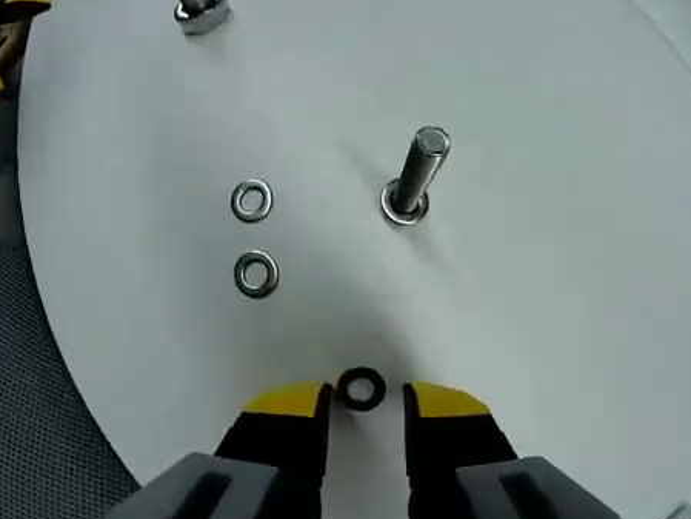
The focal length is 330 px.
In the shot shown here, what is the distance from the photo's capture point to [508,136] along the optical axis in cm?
13.5

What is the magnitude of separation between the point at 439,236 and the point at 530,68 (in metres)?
0.12

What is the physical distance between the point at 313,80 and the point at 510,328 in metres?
0.15

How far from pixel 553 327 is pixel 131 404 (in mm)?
205

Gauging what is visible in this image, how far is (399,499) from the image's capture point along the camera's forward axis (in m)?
0.12

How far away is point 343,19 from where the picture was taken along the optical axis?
0.15 meters

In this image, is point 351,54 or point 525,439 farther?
point 351,54

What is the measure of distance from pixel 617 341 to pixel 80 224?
298 millimetres

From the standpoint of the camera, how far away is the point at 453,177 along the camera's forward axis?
134mm

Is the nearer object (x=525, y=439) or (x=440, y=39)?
(x=525, y=439)

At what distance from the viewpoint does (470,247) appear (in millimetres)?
130

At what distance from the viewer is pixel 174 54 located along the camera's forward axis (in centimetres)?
15.1

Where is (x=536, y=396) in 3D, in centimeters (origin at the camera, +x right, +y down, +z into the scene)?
(8.6, 6.3, 12.0)

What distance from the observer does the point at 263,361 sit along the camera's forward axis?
12.7cm

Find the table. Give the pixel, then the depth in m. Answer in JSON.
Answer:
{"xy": [579, 153], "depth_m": 0.133}

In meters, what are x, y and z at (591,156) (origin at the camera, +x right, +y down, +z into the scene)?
(0.133, -0.054, 0.133)

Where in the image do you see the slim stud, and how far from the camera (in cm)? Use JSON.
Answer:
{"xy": [416, 176], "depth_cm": 9.1}

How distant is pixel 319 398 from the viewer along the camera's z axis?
0.324 ft
